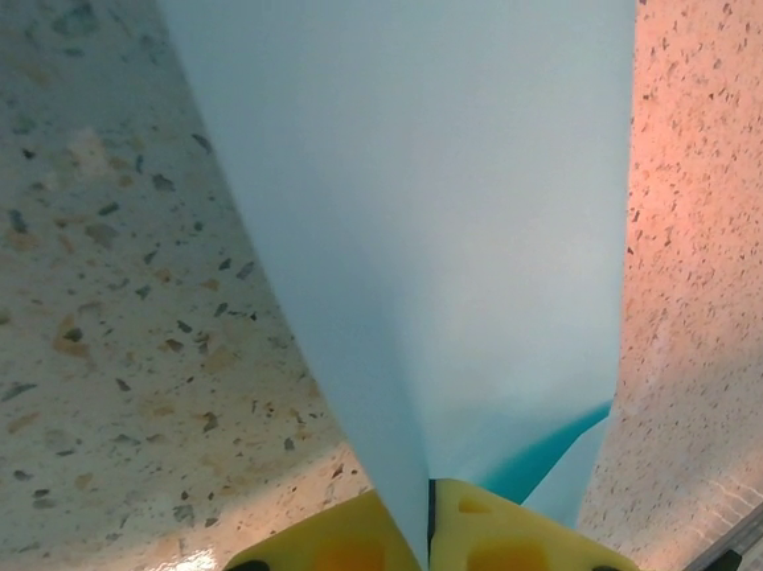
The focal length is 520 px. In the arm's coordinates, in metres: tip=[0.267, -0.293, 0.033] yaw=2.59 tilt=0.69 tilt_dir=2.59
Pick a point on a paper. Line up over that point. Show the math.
Paper: at (423, 198)
Going straight down, the gripper lands at: (366, 445)
Error right in the image ≈ 0.017 m
Error up in the image ≈ 0.049 m
Image right, in the arm's axes = (cos(yaw), sin(yaw)) = (cos(2.59), sin(2.59)) = (-0.852, 0.524)
Image up, in the arm's axes = (-sin(yaw), cos(yaw)) = (-0.524, -0.852)
Move = error right × image right + error up × image up = 0.017 × (-0.852, 0.524) + 0.049 × (-0.524, -0.852) = (-0.040, -0.033) m
Target = tip + move = (0.267, -0.293) + (-0.040, -0.033) = (0.227, -0.326) m
Length of the move = √((-0.040)² + (-0.033)²) = 0.052 m
Lined up already (within 0.02 m)? 0.052 ≥ 0.02, so no
